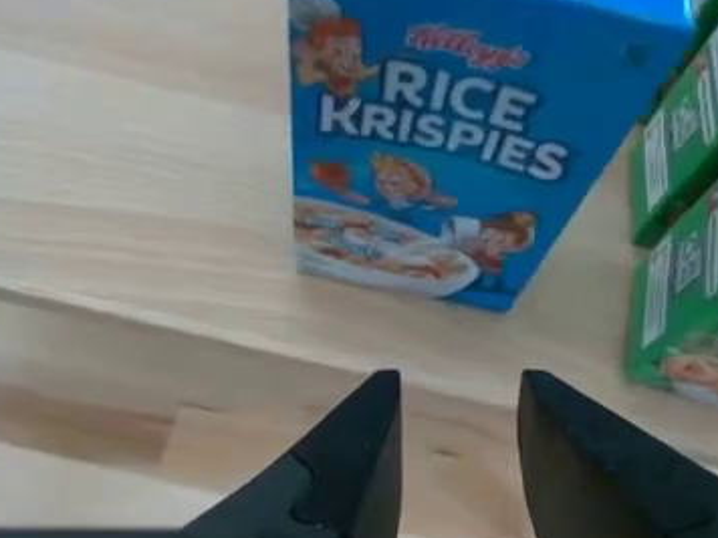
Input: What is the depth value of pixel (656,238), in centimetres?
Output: 22.2 centimetres
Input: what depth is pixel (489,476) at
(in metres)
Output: 0.336 metres
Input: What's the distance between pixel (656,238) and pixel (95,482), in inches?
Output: 10.8 inches
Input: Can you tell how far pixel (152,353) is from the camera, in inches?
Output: 13.8 inches
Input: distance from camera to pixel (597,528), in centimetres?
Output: 6.9 centimetres
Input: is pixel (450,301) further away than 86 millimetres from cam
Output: yes
